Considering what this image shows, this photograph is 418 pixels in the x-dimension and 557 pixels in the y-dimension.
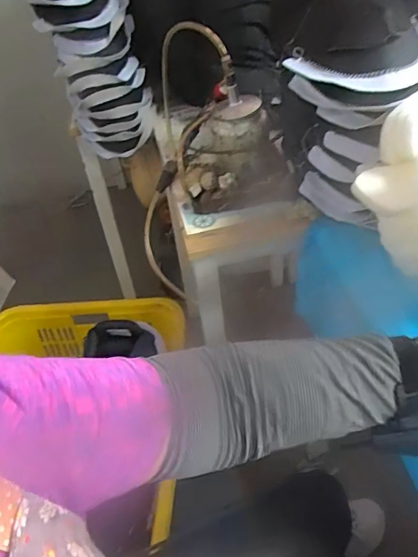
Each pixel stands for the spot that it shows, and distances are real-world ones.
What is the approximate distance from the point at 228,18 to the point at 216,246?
21.43 inches

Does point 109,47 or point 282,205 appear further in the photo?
point 109,47

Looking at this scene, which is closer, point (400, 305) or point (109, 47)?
point (400, 305)

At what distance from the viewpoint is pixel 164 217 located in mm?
2115

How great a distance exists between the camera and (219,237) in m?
0.792

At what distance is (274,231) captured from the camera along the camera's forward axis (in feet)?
2.616

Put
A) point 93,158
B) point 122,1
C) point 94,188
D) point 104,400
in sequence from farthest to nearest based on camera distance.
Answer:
1. point 94,188
2. point 93,158
3. point 122,1
4. point 104,400

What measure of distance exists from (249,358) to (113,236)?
46.37 inches

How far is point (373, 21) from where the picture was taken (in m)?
0.537

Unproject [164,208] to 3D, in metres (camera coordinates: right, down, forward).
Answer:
(-0.207, -0.327, 2.095)

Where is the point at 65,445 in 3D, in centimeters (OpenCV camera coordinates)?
(-9.1, 10.5, 30.0)

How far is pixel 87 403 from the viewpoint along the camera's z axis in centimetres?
31.5

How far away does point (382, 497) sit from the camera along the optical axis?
3.732ft

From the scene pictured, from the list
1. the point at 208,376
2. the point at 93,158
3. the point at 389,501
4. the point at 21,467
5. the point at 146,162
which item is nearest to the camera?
the point at 21,467

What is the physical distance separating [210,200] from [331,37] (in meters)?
0.336

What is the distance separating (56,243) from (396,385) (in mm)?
2150

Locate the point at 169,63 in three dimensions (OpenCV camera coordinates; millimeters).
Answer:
(-90, -488, 1001)

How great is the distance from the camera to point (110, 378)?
338mm

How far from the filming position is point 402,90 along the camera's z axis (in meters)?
0.579

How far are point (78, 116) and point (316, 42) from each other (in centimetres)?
69.8

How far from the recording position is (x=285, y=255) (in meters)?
0.808

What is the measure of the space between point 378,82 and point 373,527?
1.022 m

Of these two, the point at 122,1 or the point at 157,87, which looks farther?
the point at 157,87
